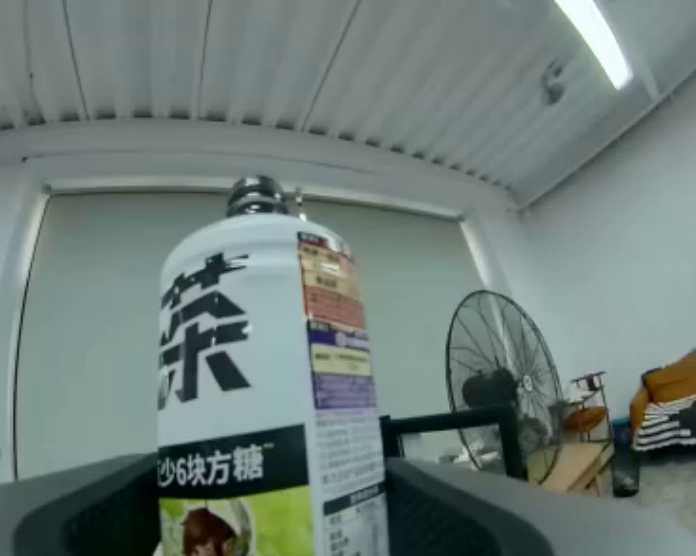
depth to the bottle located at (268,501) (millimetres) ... 50
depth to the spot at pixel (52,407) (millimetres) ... 843
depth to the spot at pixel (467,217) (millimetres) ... 3081
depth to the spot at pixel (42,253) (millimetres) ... 1118
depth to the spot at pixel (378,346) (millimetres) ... 1930
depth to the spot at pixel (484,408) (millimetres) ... 658
